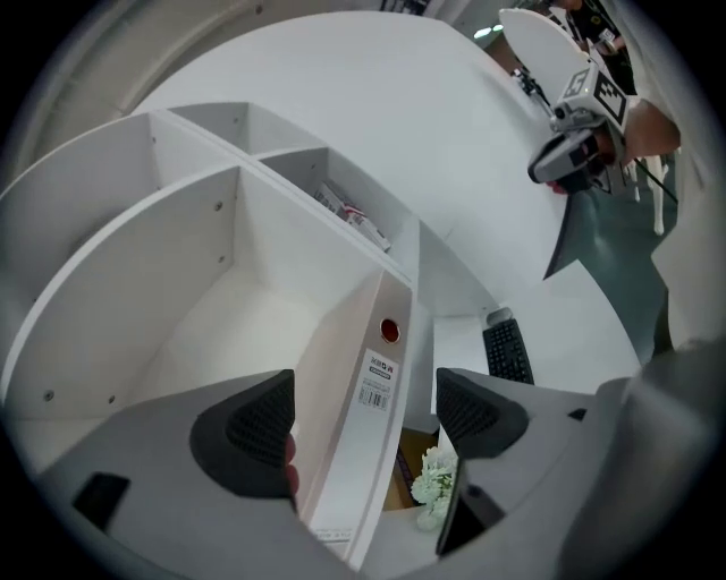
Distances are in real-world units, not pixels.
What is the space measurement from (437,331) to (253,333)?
0.668m

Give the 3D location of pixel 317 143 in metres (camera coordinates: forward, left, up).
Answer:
(0.361, 0.125, 0.379)

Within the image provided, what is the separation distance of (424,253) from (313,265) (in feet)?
1.298

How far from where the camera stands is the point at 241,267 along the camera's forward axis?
0.317 m

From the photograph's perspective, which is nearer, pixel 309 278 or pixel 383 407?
pixel 383 407

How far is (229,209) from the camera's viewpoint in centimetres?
21.2

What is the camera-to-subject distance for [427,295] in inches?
26.01

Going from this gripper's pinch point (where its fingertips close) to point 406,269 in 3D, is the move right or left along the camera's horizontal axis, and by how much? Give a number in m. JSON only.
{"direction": "right", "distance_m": 0.063}

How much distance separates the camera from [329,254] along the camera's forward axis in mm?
248

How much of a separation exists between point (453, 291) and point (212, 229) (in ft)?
2.329

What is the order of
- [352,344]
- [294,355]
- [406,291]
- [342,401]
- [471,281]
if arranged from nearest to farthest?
[342,401] → [352,344] → [406,291] → [294,355] → [471,281]

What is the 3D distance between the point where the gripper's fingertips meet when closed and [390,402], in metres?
0.065

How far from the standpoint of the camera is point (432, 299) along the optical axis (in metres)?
0.669

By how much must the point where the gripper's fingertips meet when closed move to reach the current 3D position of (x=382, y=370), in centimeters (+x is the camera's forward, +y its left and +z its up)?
(4.3, -0.9, -2.6)

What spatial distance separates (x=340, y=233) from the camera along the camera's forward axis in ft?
0.731

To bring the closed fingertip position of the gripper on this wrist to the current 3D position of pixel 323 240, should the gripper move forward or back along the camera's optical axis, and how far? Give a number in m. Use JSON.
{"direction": "forward", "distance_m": 0.124}

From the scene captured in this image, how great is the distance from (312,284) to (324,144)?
0.370m

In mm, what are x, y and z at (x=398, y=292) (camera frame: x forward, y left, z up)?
(226, -45, -7)

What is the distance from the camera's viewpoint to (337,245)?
235 millimetres

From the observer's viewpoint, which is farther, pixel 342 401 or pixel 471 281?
pixel 471 281

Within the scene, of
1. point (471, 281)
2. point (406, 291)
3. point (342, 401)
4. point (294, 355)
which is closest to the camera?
point (342, 401)

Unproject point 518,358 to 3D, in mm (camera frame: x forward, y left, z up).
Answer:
(418, -496, -230)

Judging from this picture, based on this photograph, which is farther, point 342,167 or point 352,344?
point 342,167

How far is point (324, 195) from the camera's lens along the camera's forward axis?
0.422 metres

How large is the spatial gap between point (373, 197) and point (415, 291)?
315 millimetres

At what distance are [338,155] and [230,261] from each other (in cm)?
36.5

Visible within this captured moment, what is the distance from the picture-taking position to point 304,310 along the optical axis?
1.201 feet
